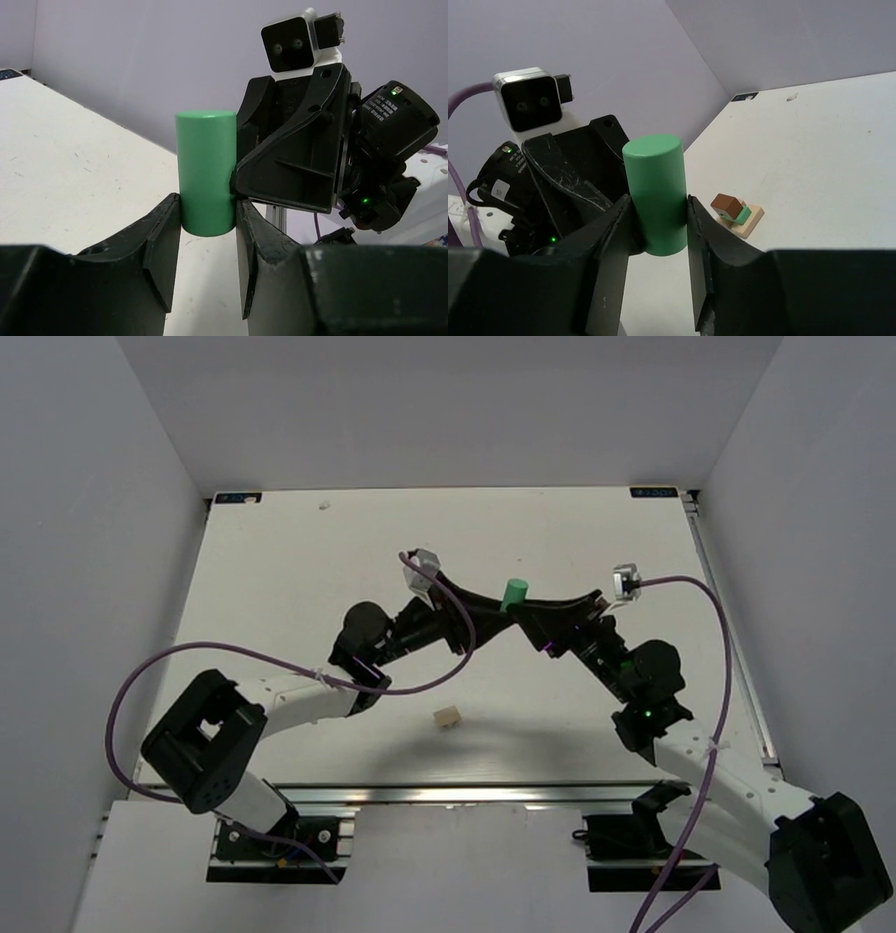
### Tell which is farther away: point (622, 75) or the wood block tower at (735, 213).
point (622, 75)

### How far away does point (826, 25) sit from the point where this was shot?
around 55.4 cm

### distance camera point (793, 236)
around 41.3 cm

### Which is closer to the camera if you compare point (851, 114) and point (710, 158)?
point (851, 114)

